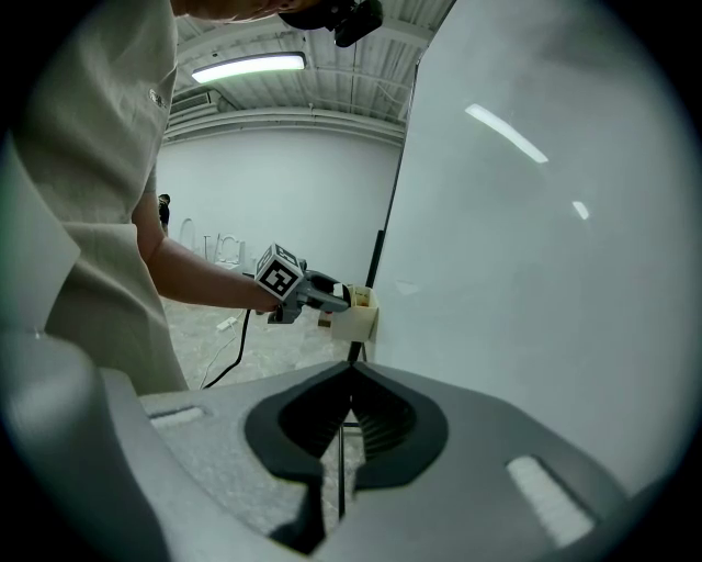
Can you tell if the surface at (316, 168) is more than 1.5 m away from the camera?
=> Yes.
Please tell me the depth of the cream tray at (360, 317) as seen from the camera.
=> Approx. 0.37 m.
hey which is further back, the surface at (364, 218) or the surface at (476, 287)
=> The surface at (364, 218).
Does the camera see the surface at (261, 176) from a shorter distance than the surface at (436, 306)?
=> No.
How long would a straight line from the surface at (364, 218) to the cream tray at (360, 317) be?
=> Approx. 2.28 m.
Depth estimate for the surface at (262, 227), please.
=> Approx. 2.33 m.
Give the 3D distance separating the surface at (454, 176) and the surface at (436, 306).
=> Approx. 0.15 m.
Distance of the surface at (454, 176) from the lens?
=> Approx. 0.15 m.
